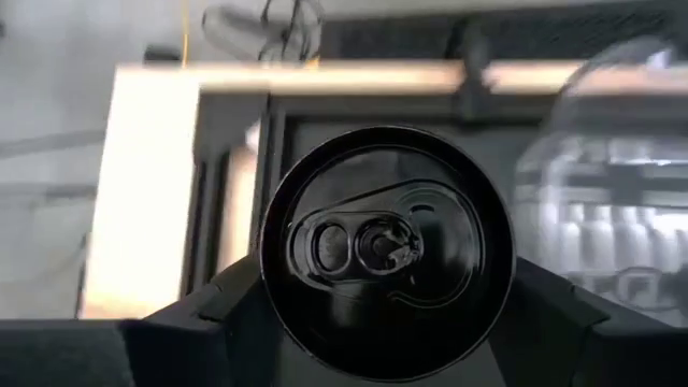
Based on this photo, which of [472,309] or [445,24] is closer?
[472,309]

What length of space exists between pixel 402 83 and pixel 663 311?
233mm

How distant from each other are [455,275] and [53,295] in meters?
1.68

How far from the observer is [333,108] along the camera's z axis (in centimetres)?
27.4

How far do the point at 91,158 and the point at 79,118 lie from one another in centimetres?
18.6

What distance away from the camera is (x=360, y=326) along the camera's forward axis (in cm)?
8.2

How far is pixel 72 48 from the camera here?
142.9 cm

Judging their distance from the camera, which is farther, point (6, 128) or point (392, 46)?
point (6, 128)

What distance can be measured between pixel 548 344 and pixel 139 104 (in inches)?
13.82

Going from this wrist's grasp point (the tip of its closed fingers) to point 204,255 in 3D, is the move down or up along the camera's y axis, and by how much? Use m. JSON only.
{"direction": "down", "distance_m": 0.026}

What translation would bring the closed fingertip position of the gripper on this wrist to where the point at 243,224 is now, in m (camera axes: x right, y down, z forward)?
(-0.093, 0.003, 0.167)

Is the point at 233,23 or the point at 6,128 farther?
the point at 6,128

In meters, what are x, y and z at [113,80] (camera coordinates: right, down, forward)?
(-0.931, -0.465, 1.371)

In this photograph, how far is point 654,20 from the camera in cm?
50.2

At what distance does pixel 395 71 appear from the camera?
0.883 ft

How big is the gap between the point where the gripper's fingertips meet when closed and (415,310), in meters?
0.03

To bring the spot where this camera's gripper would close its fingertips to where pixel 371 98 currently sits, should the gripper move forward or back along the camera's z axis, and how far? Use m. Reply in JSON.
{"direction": "forward", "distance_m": 0.157}

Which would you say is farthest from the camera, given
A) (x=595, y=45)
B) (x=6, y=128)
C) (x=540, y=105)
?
(x=6, y=128)

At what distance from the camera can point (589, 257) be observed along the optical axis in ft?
0.78

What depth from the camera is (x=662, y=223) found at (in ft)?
0.76

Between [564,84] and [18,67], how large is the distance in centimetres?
203.5

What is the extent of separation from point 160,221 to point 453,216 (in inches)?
10.64

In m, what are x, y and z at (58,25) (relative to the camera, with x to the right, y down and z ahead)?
(-1.223, -0.727, 1.460)

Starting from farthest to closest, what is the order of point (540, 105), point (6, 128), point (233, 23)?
point (6, 128) > point (233, 23) > point (540, 105)

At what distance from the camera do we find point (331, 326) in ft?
0.27

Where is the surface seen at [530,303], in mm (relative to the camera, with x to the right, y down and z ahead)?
(39, 23, 74)

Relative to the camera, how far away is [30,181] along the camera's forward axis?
137.6cm
